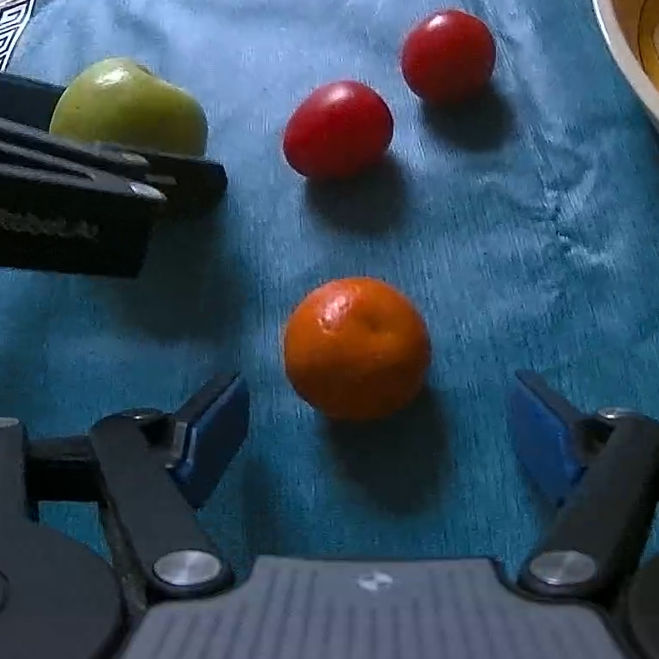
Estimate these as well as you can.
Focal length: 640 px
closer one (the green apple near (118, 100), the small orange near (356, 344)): The small orange
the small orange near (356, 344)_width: 0.036 meters
